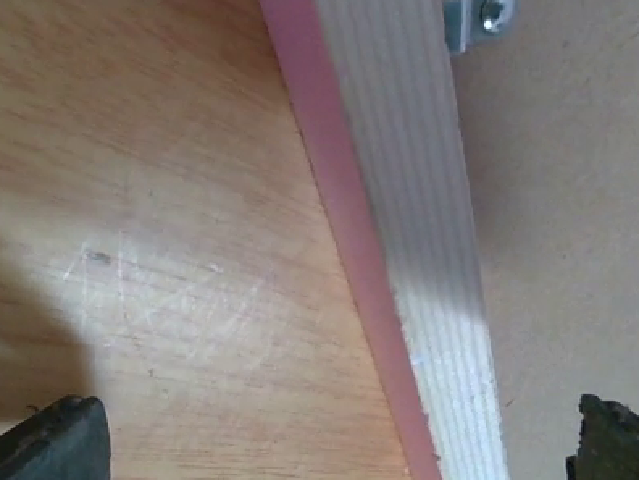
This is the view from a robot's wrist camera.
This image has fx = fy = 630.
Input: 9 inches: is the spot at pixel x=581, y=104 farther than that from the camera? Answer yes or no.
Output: No
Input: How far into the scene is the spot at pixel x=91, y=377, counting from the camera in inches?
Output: Roughly 4.0 inches
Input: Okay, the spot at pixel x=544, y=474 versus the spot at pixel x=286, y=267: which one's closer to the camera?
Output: The spot at pixel x=286, y=267
